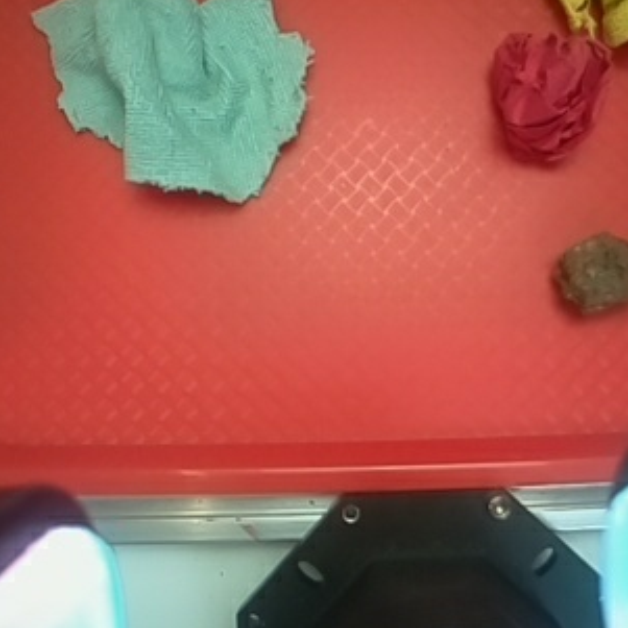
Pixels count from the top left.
**Question:** In a left-to-right scan of the image, is the red fabric wad met before or after the midpoint?
**Answer:** after

**Question:** Is it a mistake to think the red fabric wad is smaller in real life than the pale blue-green cloth at [180, 74]?
**Answer:** no

**Question:** Suppose a drawer is sized exactly for the pale blue-green cloth at [180, 74]. Could the red fabric wad go in it?
**Answer:** yes

